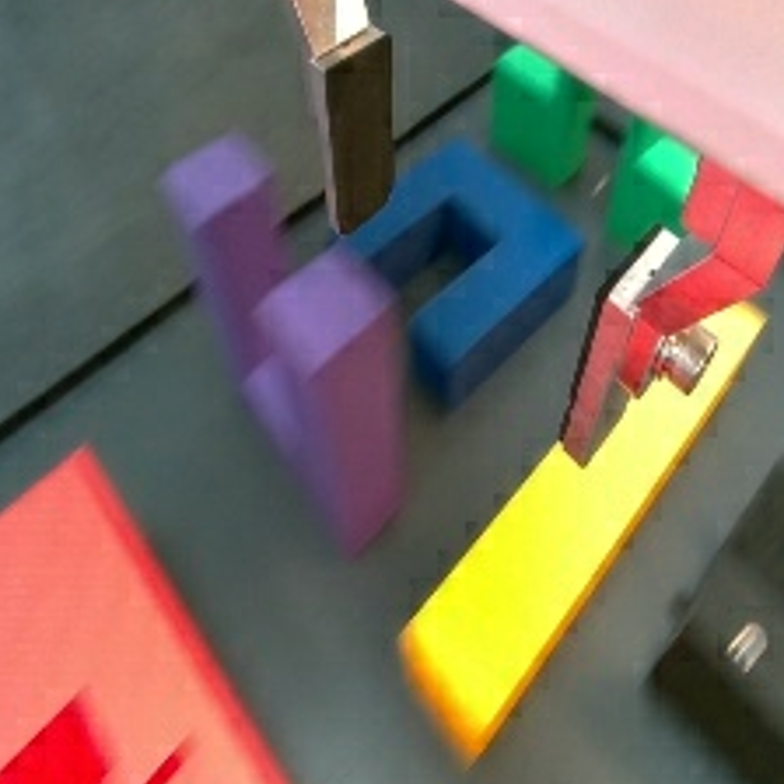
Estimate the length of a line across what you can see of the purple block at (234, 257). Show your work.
True size: about 3.3 cm
Edge pixels: (197, 272), (279, 241)
Apparent size = sqrt((279 - 197)^2 + (272 - 241)^2) = 88 px
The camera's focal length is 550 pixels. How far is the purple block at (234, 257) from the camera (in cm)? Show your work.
Depth = focal length * true size / apparent size = 550 * 3.3 / 88 = 20.6 cm
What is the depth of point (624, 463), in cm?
22.3
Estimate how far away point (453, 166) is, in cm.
32.4
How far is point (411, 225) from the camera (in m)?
0.30
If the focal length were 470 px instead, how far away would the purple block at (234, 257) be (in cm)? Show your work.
Depth = focal length * true size / apparent size = 470 * 3.3 / 88 = 17.6 cm
